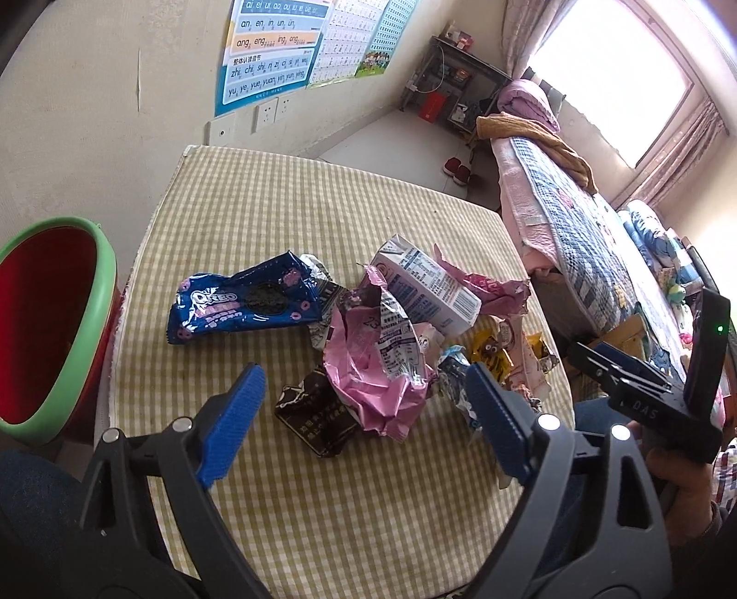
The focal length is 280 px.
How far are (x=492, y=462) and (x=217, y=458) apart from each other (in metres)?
0.270

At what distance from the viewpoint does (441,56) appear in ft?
5.464

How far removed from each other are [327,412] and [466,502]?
166mm

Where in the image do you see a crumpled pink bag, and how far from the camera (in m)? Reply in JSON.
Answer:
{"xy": [383, 337], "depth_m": 0.208}

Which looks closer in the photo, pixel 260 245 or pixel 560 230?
pixel 260 245

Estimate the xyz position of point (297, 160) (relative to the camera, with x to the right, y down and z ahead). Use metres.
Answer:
(-0.101, -0.188, 0.375)

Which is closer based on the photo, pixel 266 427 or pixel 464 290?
pixel 266 427

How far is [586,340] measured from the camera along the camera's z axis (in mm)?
533

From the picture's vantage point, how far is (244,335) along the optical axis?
0.222 meters

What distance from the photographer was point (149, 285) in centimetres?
20.6

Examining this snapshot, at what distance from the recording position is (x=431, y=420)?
0.237 metres

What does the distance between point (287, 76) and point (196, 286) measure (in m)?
0.731

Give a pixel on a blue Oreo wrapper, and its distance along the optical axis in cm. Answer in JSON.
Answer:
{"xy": [244, 302], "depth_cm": 21.3}

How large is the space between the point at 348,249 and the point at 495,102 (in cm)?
224.8

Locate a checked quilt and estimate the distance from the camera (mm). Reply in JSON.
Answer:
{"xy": [576, 240], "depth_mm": 502}

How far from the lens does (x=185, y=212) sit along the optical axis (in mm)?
263

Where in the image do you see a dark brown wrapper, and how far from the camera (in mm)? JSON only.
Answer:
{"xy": [313, 415], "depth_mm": 190}

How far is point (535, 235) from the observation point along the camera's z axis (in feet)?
1.687

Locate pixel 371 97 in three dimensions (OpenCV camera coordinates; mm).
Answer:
(24, -1079, 1338)

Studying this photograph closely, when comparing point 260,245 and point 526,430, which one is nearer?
point 526,430

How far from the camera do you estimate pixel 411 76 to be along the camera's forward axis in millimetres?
1743

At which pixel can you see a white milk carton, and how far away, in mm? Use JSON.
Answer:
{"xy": [429, 286], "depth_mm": 253}
